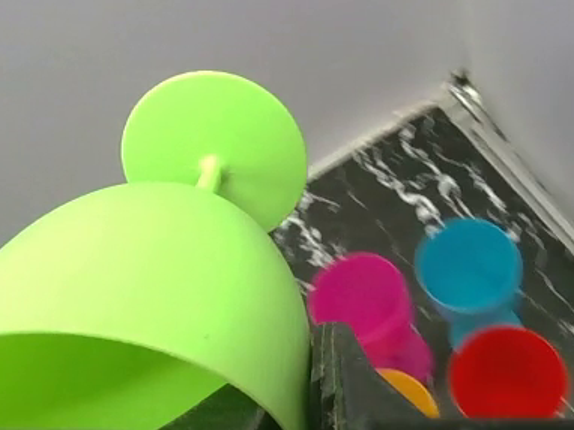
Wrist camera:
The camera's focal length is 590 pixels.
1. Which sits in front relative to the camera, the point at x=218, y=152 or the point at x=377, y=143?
The point at x=218, y=152 is the nearer one.
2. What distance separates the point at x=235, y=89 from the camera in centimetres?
Its depth is about 23.1 cm.
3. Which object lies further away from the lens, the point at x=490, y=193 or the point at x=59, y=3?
The point at x=490, y=193 is the more distant one.
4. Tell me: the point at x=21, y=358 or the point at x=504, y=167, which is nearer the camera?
Going with the point at x=21, y=358.
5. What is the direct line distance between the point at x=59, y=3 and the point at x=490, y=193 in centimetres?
Approximately 49.1 cm.
